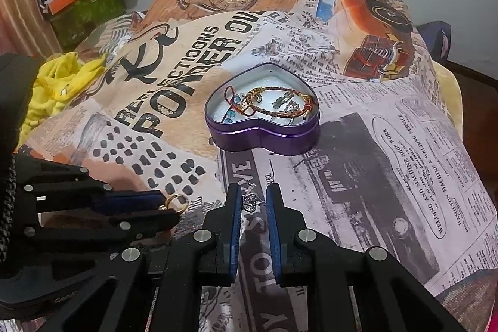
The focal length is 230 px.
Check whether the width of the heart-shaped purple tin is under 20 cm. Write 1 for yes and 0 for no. 1
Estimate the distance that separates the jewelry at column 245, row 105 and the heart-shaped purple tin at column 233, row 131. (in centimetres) 3.2
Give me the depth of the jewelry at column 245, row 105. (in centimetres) 21.2
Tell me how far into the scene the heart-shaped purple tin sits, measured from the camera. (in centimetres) 19.3
